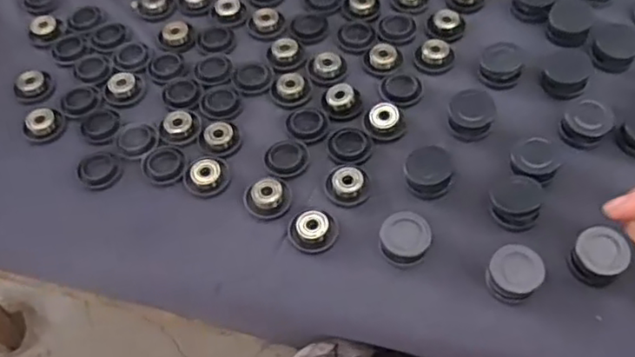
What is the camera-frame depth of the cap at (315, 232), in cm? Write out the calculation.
Opposite edges: (287, 232), (338, 232)
Real size across the view ≈ 3.4 cm
Size in the image = 338 - 287 = 51 px
Focal length ≈ 650 px
Distance = focal length × real size / size in the image = 650 × 3.4 / 51 = 43.3 cm
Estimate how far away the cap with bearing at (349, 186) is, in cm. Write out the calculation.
Opposite edges: (325, 186), (368, 186)
Real size across the view ≈ 3.0 cm
Size in the image = 368 - 325 = 43 px
Distance = focal length × real size / size in the image = 650 × 3.0 / 43 = 45.3 cm
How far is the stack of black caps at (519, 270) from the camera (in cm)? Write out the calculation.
Opposite edges: (486, 273), (546, 273)
Real size across the view ≈ 3.8 cm
Size in the image = 546 - 486 = 60 px
Distance = focal length × real size / size in the image = 650 × 3.8 / 60 = 41.2 cm
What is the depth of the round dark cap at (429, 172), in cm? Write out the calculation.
Opposite edges: (429, 145), (429, 198)
Real size across the view ≈ 3.7 cm
Size in the image = 198 - 145 = 53 px
Distance = focal length × real size / size in the image = 650 × 3.7 / 53 = 45.4 cm
